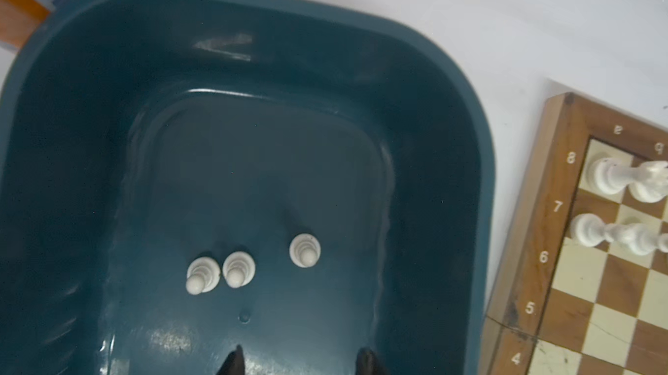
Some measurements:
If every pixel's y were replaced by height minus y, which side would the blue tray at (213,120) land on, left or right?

Left

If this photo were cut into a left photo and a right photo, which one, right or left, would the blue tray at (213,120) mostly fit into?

Left

